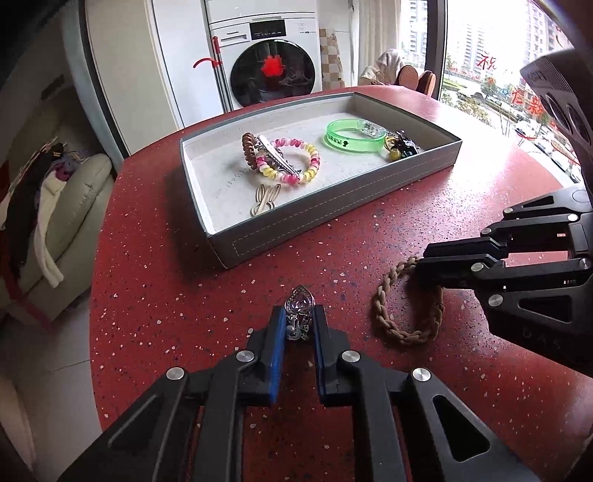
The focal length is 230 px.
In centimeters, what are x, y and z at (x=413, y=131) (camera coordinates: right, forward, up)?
(15.8, 25.5, 16.8)

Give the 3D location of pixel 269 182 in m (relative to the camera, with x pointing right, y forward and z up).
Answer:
(-0.028, 0.209, 0.067)

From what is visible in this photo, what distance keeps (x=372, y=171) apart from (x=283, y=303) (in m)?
0.113

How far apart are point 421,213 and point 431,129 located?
15.2 centimetres

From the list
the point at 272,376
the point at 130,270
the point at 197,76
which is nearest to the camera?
the point at 272,376

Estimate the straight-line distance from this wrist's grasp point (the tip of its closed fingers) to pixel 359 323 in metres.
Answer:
0.037

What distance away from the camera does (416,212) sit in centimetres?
17.7

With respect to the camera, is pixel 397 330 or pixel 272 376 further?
pixel 397 330

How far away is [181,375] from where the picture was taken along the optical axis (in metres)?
0.062

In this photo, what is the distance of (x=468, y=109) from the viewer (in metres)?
2.856

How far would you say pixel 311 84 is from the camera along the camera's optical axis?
110.0cm

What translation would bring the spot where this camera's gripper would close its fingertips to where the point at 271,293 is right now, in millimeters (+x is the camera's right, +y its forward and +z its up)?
(-17, 14, 9)

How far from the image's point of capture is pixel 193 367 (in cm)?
11.8

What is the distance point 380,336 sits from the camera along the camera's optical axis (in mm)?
120

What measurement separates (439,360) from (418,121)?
288mm

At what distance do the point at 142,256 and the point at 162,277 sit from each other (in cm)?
4.4

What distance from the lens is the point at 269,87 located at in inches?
40.58

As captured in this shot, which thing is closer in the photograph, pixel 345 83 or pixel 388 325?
pixel 388 325

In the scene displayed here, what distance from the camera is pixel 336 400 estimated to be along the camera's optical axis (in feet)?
0.208

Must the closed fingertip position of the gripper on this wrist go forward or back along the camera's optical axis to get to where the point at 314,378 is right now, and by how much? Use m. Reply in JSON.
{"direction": "back", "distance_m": 0.020}

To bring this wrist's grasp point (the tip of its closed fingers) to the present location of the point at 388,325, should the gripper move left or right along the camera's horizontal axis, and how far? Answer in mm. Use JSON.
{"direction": "right", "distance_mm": 51}

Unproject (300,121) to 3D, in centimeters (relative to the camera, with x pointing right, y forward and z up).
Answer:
(0.3, 30.8, 20.2)

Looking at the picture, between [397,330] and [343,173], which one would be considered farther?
[343,173]

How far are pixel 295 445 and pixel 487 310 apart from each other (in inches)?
4.48

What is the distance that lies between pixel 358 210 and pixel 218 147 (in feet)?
0.705

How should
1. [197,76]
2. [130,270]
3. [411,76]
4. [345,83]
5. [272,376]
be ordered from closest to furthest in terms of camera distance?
[272,376]
[130,270]
[411,76]
[197,76]
[345,83]

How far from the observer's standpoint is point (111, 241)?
0.195 m
